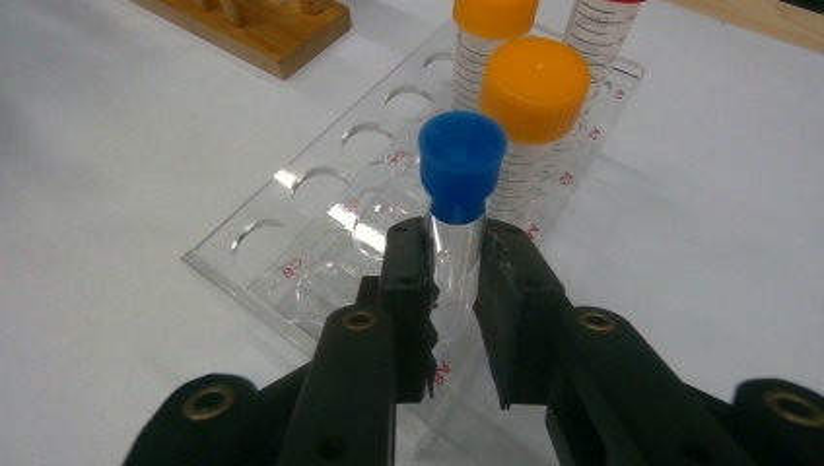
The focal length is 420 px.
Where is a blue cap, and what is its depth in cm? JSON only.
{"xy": [461, 140], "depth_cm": 6.4}
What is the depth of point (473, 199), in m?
0.067
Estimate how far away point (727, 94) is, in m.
0.258
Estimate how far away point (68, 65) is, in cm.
26.3
